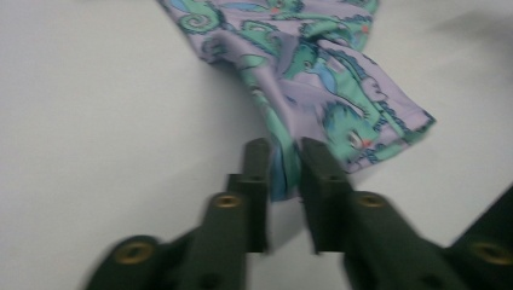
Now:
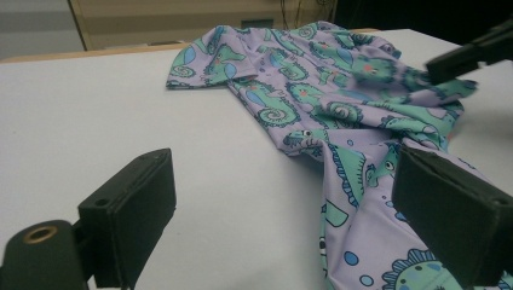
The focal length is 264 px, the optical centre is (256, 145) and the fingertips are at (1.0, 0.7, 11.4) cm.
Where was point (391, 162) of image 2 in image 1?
[310, 62]
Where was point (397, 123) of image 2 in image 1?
[313, 28]
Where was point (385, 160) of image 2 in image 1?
[303, 60]
